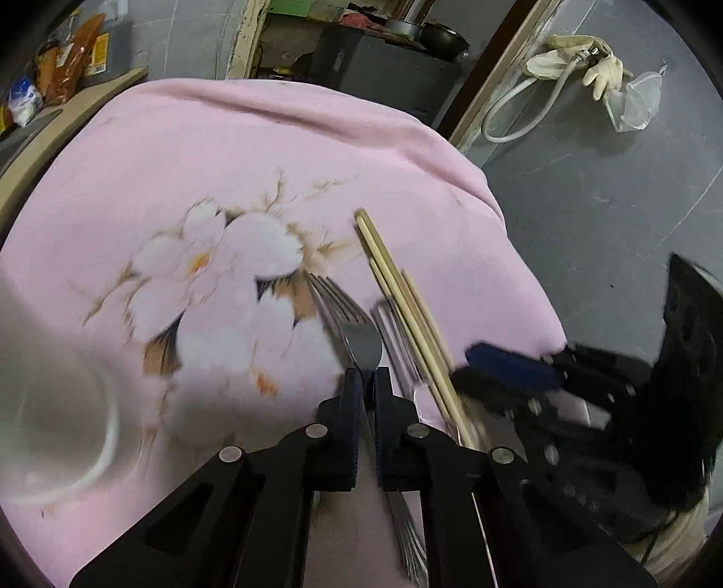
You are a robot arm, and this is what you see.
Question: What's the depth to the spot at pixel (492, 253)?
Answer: around 22.2 cm

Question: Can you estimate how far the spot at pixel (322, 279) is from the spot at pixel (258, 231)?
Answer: around 4.8 cm

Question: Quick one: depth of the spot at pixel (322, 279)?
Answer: around 15.2 cm

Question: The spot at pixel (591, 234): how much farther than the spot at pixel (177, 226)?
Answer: around 38.7 cm

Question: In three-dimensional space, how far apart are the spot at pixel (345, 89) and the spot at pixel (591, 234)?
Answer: around 94.4 cm

